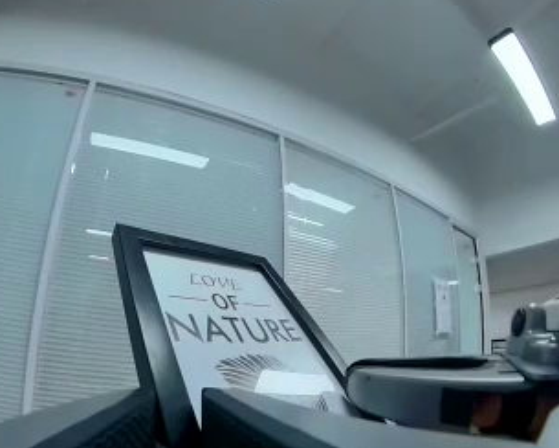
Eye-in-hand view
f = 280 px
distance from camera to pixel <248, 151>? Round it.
It's roughly 159 centimetres from the lens.

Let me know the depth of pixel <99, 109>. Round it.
Maybe 113 centimetres.

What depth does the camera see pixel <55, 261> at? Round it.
The camera is 82 centimetres from pixel <55, 261>.

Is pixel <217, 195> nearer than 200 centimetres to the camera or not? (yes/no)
yes

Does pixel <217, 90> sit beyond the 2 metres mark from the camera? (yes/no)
no

